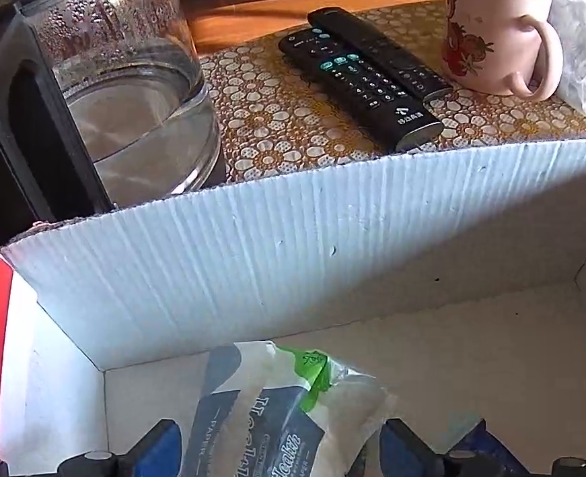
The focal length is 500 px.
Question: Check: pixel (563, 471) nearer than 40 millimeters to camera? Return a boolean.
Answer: false

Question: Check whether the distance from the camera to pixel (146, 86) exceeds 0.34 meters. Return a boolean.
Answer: false

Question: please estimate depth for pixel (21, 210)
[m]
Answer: Roughly 0.167 meters from the viewpoint.

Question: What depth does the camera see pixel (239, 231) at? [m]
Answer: Around 0.192 meters.

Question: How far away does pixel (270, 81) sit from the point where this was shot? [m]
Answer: Somewhere near 0.403 meters.

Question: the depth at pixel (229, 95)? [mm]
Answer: I'd estimate 395 millimeters.

